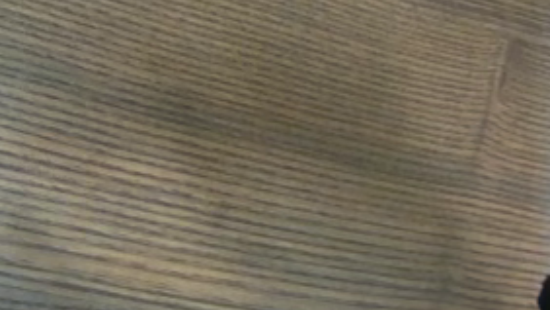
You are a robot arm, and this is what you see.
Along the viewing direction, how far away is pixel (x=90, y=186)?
roughly 16.6 centimeters

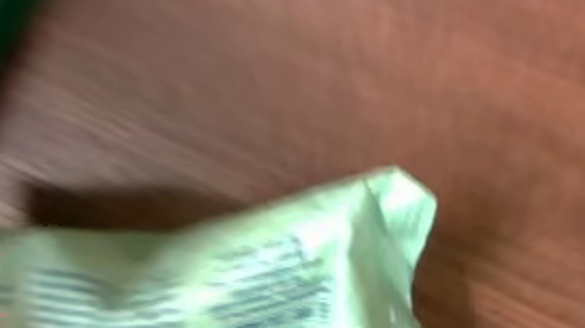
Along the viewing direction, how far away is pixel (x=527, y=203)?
roughly 13.3 centimeters

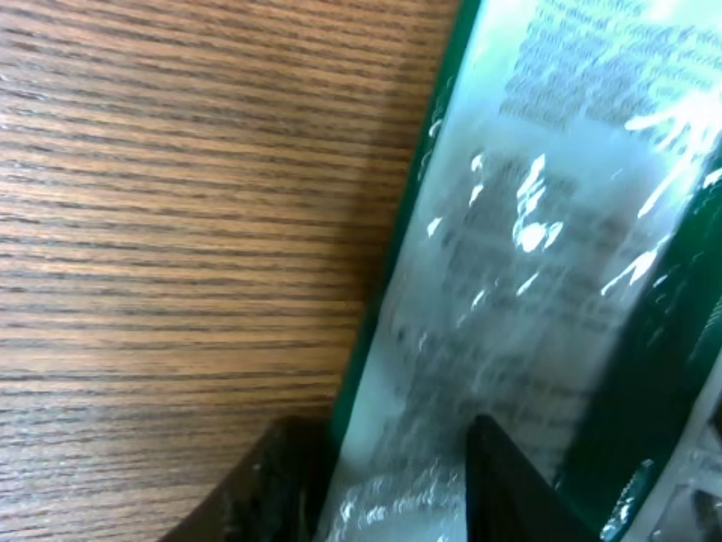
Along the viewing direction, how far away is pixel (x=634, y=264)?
roughly 10.3 centimeters

